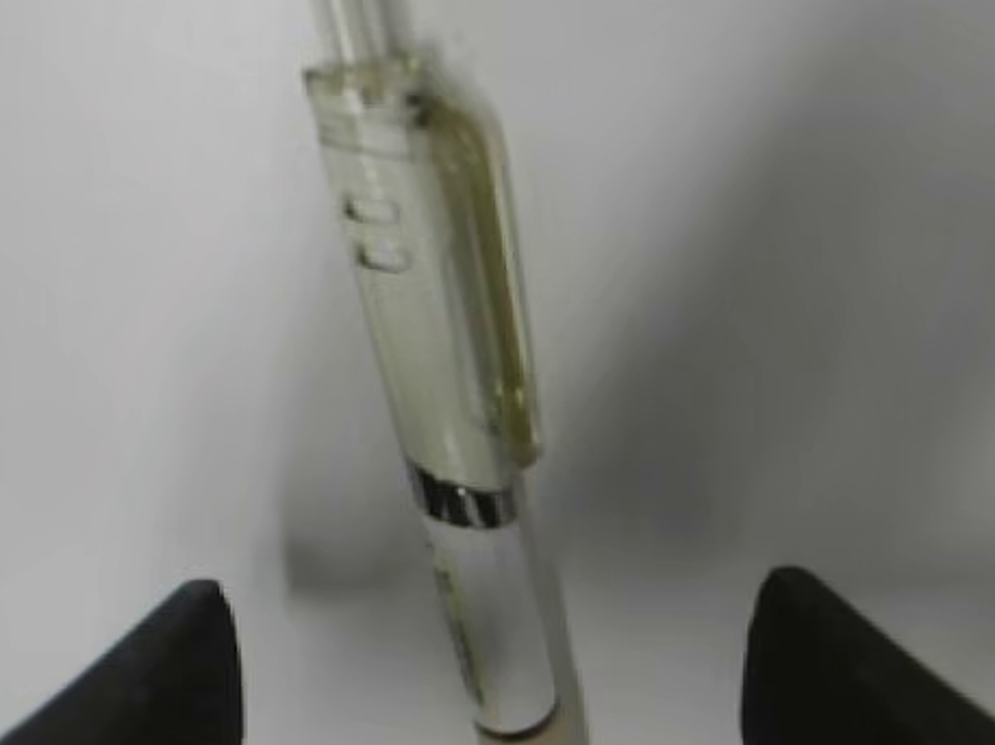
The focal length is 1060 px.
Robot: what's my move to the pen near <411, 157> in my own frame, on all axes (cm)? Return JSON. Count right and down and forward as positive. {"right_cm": -0.8, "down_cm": -5.6, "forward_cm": 0.3}
